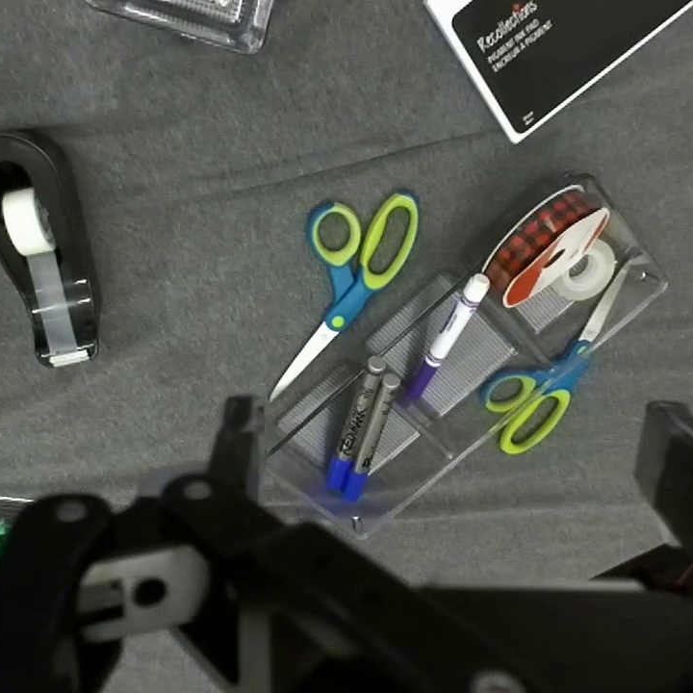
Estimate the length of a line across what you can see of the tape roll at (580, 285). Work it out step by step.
Real span: about 5.1 cm
Edges: (567, 298), (613, 251)
Apparent span = sqrt((613 - 567)^2 + (298 - 251)^2) = 66 px
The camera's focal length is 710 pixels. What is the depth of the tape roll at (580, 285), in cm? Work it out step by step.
Depth = focal length * real span / apparent span = 710 * 5.1 / 66 = 54.9 cm
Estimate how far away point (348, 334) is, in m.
0.598
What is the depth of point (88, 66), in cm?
47.6
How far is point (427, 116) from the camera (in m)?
0.526
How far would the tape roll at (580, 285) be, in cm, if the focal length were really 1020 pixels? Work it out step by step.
Depth = focal length * real span / apparent span = 1020 * 5.1 / 66 = 78.8 cm
